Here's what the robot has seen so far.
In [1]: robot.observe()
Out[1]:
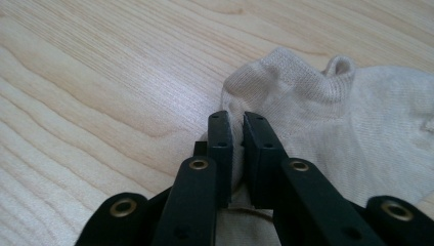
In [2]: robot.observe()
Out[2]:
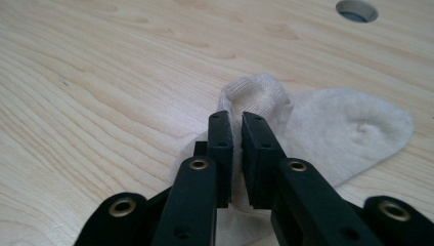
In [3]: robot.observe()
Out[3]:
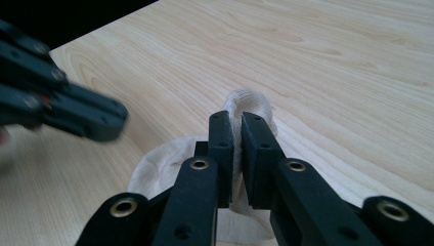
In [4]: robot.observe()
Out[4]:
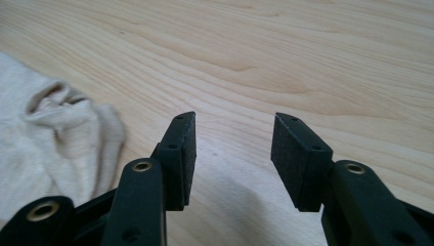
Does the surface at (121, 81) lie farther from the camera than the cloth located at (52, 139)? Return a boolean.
true

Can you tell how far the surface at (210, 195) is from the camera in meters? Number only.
0.12

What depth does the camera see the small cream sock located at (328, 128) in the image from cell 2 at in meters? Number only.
0.18

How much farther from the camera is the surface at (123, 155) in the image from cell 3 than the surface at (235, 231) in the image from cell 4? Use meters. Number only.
0.09

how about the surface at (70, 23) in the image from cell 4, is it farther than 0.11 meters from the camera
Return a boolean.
true

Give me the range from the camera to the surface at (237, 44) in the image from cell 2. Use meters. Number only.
0.24

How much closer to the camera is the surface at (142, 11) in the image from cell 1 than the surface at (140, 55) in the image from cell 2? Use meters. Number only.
0.08

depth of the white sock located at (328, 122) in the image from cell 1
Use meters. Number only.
0.11

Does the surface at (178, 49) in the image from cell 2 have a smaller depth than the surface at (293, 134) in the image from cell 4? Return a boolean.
false

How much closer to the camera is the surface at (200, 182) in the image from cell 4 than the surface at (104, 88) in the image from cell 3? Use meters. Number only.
0.14

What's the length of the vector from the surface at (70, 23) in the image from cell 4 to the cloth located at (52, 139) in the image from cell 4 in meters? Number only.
0.16

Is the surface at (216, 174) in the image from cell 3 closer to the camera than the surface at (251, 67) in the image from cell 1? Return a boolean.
true

